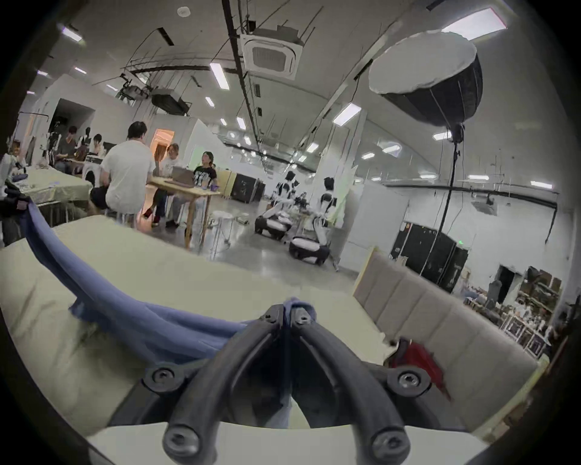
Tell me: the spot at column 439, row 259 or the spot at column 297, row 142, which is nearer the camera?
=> The spot at column 439, row 259
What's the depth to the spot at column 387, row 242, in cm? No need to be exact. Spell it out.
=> Two hundred ninety-three centimetres
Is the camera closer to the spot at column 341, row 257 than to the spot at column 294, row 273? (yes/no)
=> No
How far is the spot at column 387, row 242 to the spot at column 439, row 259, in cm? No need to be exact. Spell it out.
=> One hundred forty-nine centimetres
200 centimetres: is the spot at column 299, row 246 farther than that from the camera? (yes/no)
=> Yes
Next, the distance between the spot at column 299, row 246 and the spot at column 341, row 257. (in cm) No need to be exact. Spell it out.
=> Eighty-four centimetres
